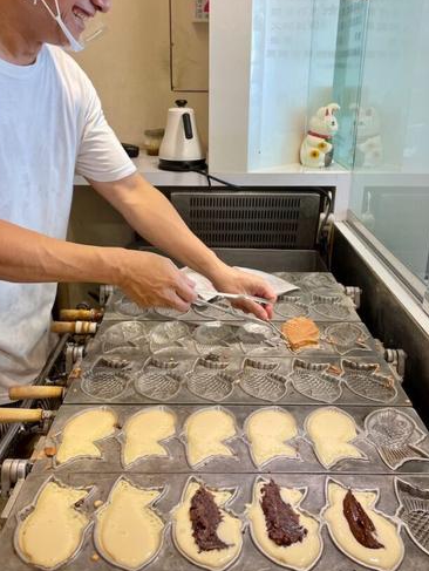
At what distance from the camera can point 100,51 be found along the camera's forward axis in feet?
7.24

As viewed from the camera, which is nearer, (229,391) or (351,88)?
(229,391)

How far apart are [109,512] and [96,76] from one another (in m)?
1.92

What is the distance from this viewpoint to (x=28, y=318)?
1.31 m

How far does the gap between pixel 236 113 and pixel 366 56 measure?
1.63 ft

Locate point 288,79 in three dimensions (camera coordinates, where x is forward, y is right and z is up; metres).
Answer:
(1.98, 0.27, 0.75)

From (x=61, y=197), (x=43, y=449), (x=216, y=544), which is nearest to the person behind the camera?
(x=216, y=544)

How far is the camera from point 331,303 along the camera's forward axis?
4.72 feet

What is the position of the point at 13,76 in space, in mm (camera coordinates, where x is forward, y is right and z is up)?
(1146, -427, 443)

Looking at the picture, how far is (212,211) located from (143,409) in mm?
1025

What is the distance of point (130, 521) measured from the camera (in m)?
0.76

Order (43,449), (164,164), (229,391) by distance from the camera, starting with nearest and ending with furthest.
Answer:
(43,449), (229,391), (164,164)

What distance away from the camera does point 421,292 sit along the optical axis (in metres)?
1.34

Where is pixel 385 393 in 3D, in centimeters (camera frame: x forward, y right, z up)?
(106, 33, -21)

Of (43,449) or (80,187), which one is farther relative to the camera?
(80,187)

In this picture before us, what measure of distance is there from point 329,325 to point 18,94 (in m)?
0.88

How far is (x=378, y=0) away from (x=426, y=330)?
3.87 feet

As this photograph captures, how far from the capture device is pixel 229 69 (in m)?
1.81

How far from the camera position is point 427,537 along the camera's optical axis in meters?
0.76

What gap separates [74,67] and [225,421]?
955mm

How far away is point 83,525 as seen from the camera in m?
0.76

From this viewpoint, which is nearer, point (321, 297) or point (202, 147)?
point (321, 297)

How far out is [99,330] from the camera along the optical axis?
1294 millimetres
